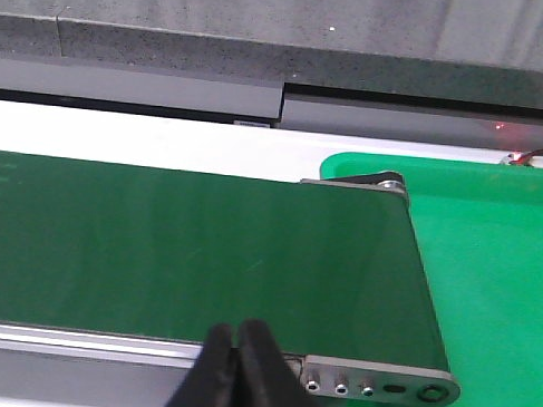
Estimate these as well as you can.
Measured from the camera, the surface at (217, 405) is 80 mm away.
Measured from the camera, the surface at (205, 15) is 551 mm away.
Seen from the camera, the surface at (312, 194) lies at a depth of 390 mm.
